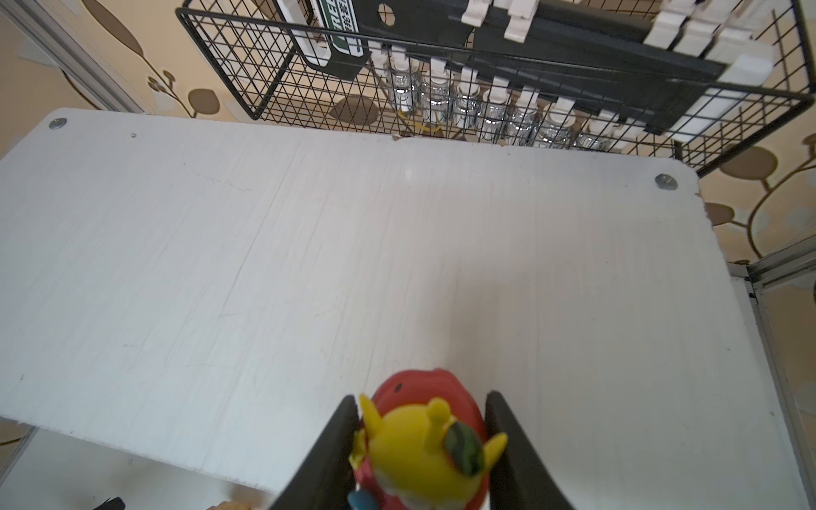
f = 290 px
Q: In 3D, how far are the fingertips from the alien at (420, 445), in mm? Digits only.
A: 31
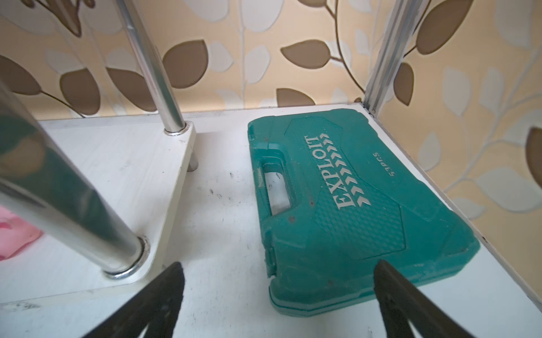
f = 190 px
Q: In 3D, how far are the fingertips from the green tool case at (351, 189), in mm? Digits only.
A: 134
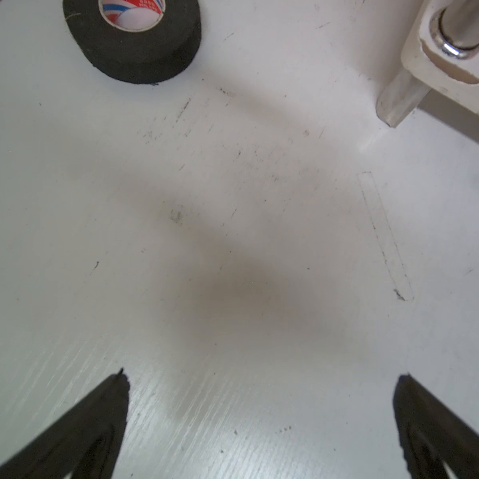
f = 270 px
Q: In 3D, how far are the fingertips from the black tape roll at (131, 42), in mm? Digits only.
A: 208
